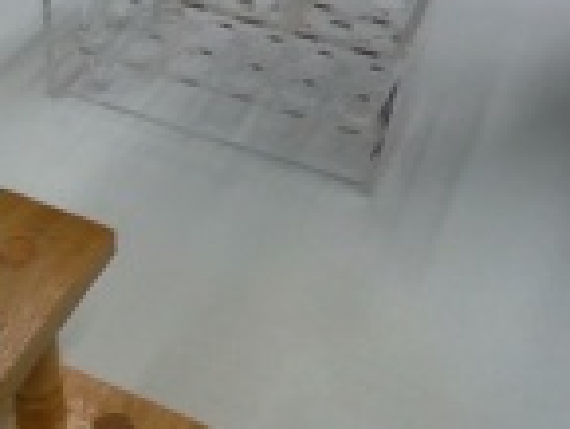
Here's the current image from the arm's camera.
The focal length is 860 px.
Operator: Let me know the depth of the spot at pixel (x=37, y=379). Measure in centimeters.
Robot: roughly 23.0 cm
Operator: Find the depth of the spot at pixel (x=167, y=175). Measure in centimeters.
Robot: roughly 35.5 cm
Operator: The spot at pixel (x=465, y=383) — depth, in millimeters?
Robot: roughly 300 mm
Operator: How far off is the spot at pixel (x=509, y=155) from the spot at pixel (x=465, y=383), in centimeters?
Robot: roughly 13.0 cm
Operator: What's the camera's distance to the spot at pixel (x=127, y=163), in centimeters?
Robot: roughly 35.6 cm
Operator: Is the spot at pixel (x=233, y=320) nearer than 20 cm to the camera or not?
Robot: no
